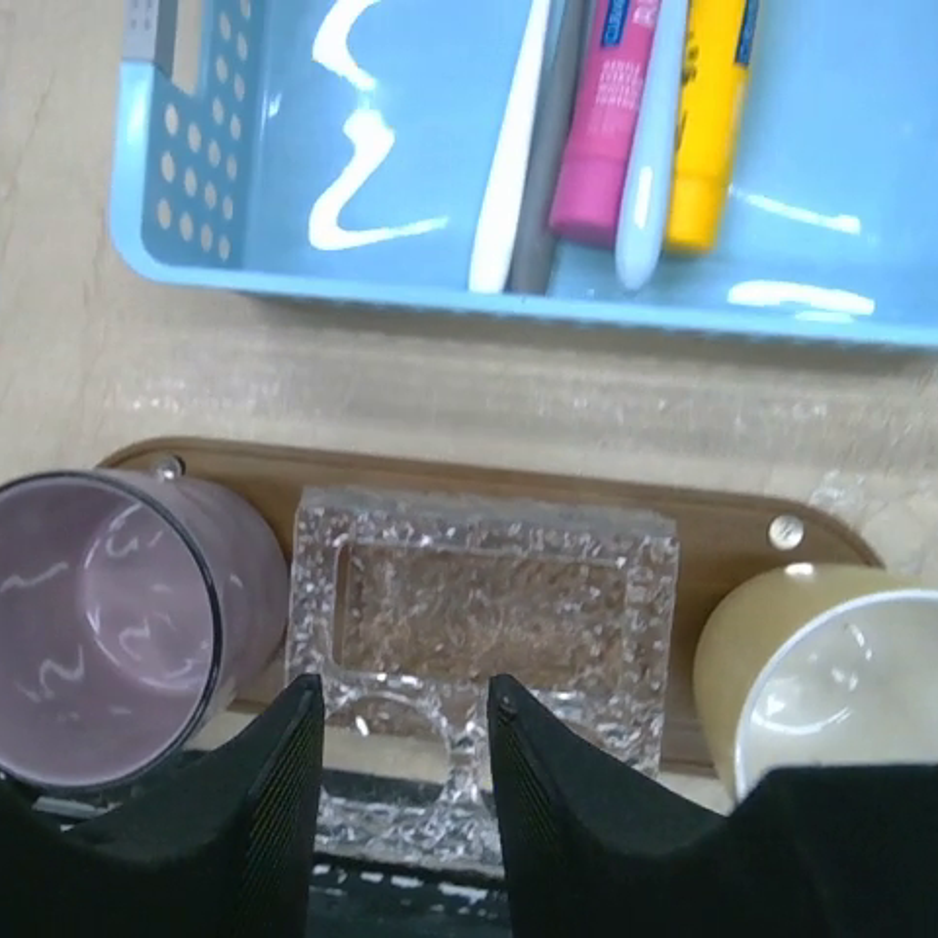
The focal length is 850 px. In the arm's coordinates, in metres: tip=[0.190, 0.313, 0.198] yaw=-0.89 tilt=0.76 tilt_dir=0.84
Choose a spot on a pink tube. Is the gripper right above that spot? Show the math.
Pink tube: at (626, 63)
Spot straight below the gripper: (453, 620)
Gap right in the image ≈ 0.054 m
Gap up in the image ≈ 0.179 m
Image right, in the arm's axes = (cos(yaw), sin(yaw)) = (cos(-0.89), sin(-0.89)) = (0.629, -0.777)
Image up, in the arm's axes = (-sin(yaw), cos(yaw)) = (0.777, 0.629)
Move = gap right × image right + gap up × image up = 0.054 × (0.629, -0.777) + 0.179 × (0.777, 0.629) = (0.173, 0.071) m
Target = tip + move = (0.190, 0.313) + (0.173, 0.071) = (0.363, 0.384) m
Distance to move = √(0.173² + 0.071²) = 0.187 m
Lined up (within 0.02 m)? 0.187 ≥ 0.02, so no
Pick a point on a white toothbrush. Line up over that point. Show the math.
White toothbrush: at (505, 184)
Spot straight below the gripper: (453, 620)
Gap right in the image ≈ 0.012 m
Gap up in the image ≈ 0.148 m
Image right, in the arm's axes = (cos(yaw), sin(yaw)) = (cos(-0.89), sin(-0.89)) = (0.629, -0.777)
Image up, in the arm's axes = (-sin(yaw), cos(yaw)) = (0.777, 0.629)
Move = gap right × image right + gap up × image up = 0.012 × (0.629, -0.777) + 0.148 × (0.777, 0.629) = (0.123, 0.084) m
Target = tip + move = (0.190, 0.313) + (0.123, 0.084) = (0.313, 0.397) m
Distance to move = √(0.123² + 0.084²) = 0.149 m
Lined up to begin with (within 0.02 m)? 0.149 ≥ 0.02, so no
